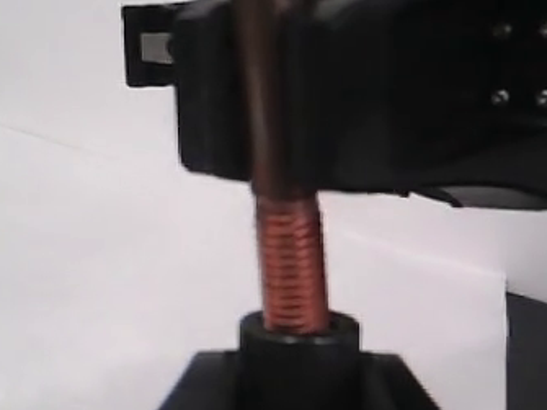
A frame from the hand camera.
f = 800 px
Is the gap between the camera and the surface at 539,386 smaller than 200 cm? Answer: yes
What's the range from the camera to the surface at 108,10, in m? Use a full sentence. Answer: The surface at 108,10 appears at a camera distance of 0.709 m.
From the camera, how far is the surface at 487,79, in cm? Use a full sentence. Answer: Looking through the camera, the surface at 487,79 is about 14.5 cm away.
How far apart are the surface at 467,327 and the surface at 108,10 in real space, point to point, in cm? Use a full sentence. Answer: The segment joining the surface at 467,327 and the surface at 108,10 has a length of 40.7 cm.
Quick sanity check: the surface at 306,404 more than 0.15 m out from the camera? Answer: no
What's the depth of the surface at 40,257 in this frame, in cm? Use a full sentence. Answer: Along the camera's viewing axis, the surface at 40,257 is 62.0 cm out.
